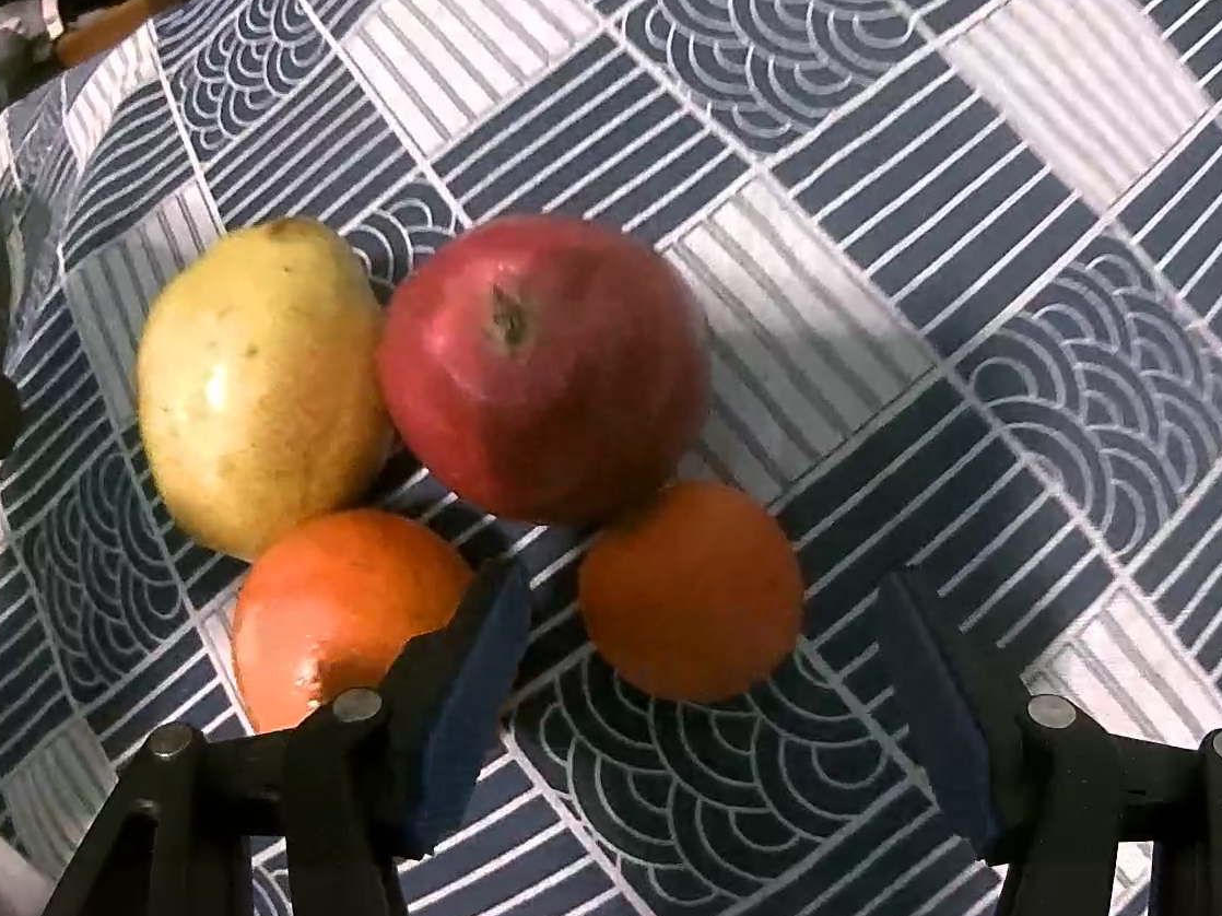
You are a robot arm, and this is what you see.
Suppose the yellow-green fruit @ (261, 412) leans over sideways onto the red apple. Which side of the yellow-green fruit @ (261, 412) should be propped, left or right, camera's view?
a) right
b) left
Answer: a) right
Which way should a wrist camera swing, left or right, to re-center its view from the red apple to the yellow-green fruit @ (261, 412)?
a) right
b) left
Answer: b) left
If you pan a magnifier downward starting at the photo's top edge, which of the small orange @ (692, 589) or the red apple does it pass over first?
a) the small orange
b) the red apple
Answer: b) the red apple
